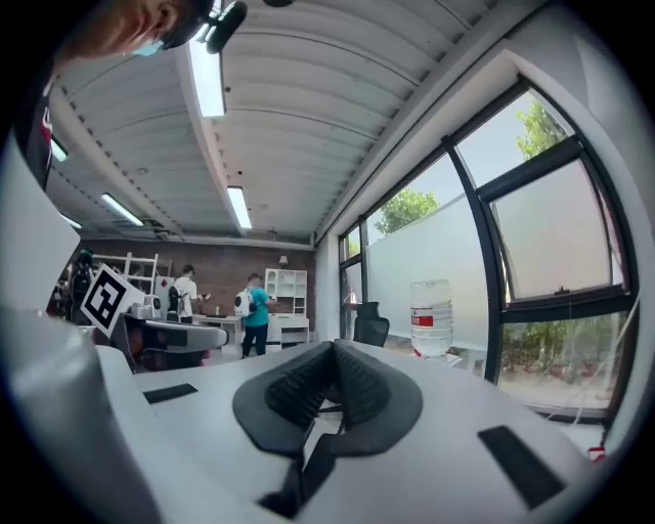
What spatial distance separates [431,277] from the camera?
57.49 inches

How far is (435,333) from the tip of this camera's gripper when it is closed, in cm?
89.0

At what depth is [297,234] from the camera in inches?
177.43

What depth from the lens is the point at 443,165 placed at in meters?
1.265

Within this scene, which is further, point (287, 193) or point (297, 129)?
point (287, 193)

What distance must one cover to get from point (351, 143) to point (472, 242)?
176.6cm

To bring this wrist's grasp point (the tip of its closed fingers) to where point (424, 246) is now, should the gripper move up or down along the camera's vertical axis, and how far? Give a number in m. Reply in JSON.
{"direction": "up", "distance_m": 0.245}

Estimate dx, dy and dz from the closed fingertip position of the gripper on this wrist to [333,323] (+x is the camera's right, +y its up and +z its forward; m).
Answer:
(0.084, -1.334, 3.297)

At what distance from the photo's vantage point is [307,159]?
1.931 metres

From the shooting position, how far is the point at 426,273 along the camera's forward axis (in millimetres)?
1529

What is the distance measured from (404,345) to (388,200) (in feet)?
6.741

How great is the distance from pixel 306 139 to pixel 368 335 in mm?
2380

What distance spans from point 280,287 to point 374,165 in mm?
3626

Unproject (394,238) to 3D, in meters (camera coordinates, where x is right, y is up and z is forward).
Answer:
(0.892, 0.336, 2.029)

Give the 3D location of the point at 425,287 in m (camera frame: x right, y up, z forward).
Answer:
(0.567, -0.141, 0.831)

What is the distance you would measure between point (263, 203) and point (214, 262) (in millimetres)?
2454

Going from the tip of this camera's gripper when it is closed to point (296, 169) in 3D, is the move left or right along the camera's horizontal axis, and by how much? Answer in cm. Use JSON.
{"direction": "left", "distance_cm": 50.0}

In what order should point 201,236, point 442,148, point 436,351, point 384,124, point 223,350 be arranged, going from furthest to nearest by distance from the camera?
point 201,236 → point 223,350 → point 384,124 → point 442,148 → point 436,351

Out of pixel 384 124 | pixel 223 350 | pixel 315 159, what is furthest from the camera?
pixel 223 350

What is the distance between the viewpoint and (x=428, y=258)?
1.511m

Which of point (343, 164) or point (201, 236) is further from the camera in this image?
point (201, 236)

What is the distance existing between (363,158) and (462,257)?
5.798 ft

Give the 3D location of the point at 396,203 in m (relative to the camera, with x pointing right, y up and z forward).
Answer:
(0.951, 0.858, 2.025)

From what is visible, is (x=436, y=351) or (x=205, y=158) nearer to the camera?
(x=436, y=351)

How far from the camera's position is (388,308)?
2.081m

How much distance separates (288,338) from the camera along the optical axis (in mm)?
3793

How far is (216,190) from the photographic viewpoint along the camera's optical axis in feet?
7.821
